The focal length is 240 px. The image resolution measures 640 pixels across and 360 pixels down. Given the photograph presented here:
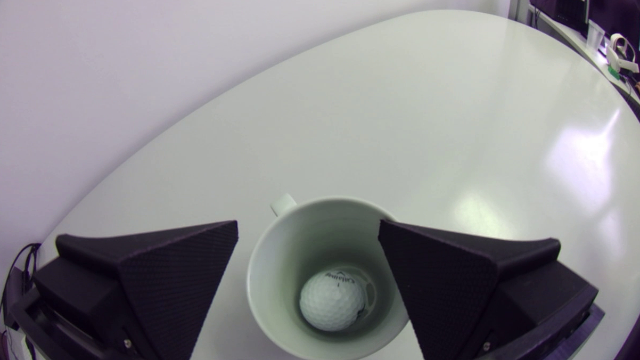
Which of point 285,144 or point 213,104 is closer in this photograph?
point 285,144

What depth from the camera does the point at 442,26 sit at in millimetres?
439

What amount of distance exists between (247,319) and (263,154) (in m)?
0.190

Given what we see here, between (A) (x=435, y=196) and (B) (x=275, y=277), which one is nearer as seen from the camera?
(B) (x=275, y=277)

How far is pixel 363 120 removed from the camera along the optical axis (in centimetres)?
29.6

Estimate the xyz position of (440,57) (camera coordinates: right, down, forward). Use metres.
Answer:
(0.222, -0.217, 0.359)

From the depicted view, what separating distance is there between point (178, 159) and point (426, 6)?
2.495ft

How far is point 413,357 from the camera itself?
14.5 cm

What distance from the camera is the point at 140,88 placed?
0.999 ft

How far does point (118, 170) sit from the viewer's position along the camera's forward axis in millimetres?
338

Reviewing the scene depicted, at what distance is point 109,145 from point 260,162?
1.063 feet

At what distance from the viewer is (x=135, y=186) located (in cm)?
30.5

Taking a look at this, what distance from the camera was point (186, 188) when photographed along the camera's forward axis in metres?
0.283

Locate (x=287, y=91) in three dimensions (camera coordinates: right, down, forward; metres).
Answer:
(-0.050, -0.139, 0.361)

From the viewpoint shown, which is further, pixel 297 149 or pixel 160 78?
pixel 160 78

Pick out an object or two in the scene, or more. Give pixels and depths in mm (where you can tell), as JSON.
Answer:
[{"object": "white golf ball", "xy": [332, 308]}, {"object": "white cup", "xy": [274, 266], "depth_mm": 131}]

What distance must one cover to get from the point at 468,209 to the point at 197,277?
0.232 m

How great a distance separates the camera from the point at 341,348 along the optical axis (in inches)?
3.89
